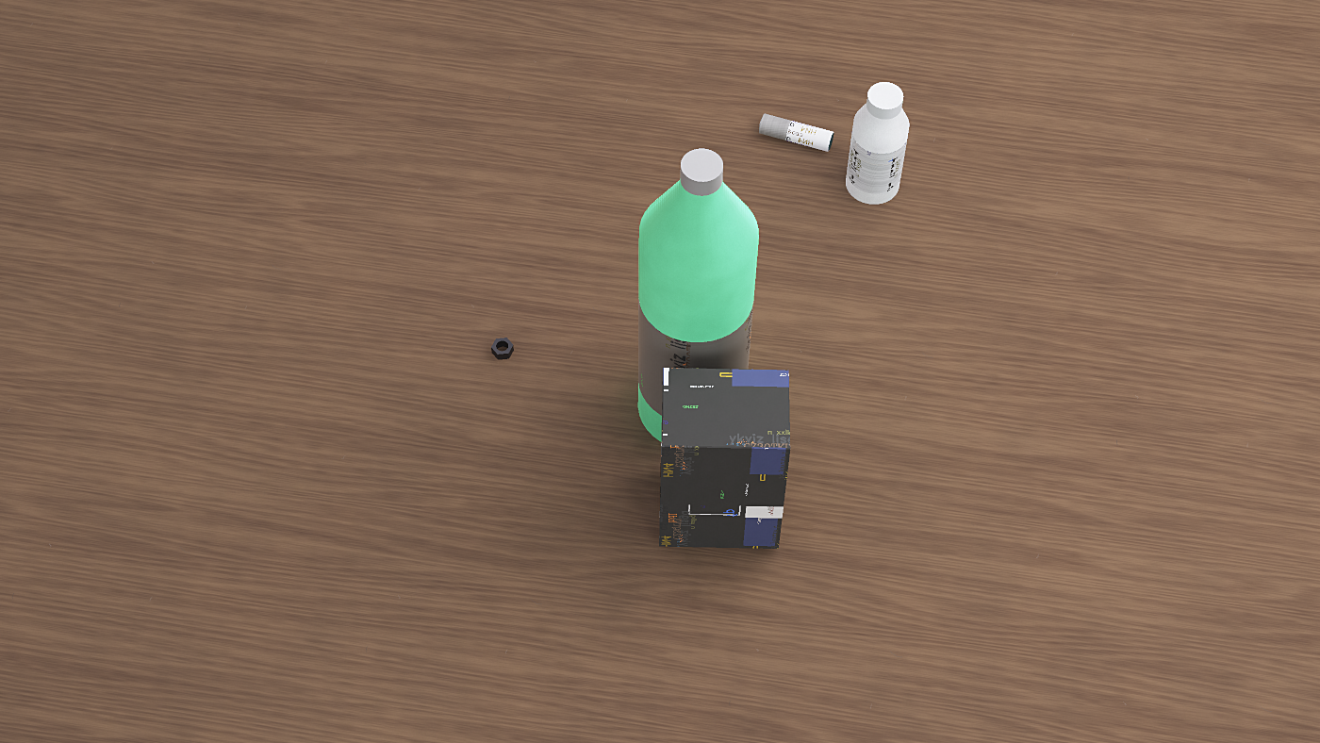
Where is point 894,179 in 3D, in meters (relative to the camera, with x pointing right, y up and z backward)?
(0.204, 0.167, -1.849)

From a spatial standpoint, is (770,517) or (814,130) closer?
(770,517)

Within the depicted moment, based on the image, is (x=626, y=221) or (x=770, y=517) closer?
(x=770, y=517)

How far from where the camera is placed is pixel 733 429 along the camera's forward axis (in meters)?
1.558

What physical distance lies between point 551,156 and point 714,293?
39.7cm

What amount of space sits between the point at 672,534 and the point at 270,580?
31.6cm

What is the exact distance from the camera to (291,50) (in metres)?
1.960

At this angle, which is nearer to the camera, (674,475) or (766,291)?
(674,475)

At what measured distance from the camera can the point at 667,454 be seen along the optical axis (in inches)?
61.37

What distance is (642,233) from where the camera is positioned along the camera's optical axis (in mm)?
1550

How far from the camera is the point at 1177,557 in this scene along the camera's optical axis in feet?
5.498

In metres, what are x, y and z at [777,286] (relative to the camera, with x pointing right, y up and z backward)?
(0.100, 0.073, -1.818)

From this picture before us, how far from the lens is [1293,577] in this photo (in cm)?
166.7

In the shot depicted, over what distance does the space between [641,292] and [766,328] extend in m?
0.224

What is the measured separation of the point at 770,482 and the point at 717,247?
0.190 m

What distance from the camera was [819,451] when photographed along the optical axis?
67.98 inches

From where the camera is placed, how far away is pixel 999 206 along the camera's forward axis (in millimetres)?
1869
